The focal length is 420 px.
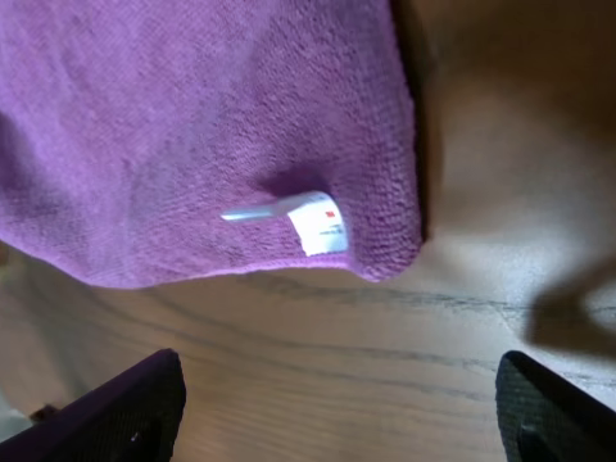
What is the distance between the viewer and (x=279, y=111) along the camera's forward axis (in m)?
0.12

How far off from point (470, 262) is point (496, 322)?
0.02m

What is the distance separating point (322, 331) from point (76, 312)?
0.808 ft

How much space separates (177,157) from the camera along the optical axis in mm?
151

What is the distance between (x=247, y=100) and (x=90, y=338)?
10.45 inches

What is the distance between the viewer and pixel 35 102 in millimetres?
212

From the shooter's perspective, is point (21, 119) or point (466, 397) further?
point (21, 119)

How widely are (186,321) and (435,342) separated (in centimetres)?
13.1

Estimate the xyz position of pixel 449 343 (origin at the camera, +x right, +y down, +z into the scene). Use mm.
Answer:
(38, 30, 108)

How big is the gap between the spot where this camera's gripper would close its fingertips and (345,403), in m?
0.06

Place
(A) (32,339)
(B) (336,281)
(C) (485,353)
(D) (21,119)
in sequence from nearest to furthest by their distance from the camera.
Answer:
(C) (485,353) < (B) (336,281) < (D) (21,119) < (A) (32,339)

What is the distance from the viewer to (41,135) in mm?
223

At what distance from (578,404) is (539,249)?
32 mm

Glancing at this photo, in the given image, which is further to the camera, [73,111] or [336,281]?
[73,111]

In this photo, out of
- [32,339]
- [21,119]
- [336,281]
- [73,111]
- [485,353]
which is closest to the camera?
[485,353]

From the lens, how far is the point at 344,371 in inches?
5.54

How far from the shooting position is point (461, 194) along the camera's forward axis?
9.1cm

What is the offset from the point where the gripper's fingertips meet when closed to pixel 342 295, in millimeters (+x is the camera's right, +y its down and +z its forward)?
(5, -15, 33)

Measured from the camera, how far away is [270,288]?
150 millimetres

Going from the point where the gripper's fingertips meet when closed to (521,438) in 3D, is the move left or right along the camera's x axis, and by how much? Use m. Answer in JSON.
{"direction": "right", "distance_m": 0.037}

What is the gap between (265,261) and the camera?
13.9 centimetres

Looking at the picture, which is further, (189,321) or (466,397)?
(189,321)

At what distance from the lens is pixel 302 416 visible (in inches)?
6.66

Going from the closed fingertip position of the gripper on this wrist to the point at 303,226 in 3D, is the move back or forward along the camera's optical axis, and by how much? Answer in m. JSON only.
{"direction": "forward", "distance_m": 0.027}

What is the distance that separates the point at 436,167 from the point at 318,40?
0.136 ft

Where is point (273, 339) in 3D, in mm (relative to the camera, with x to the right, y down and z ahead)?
(-13, 41, 160)

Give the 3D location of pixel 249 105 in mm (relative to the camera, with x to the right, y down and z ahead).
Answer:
(-17, -36, 121)
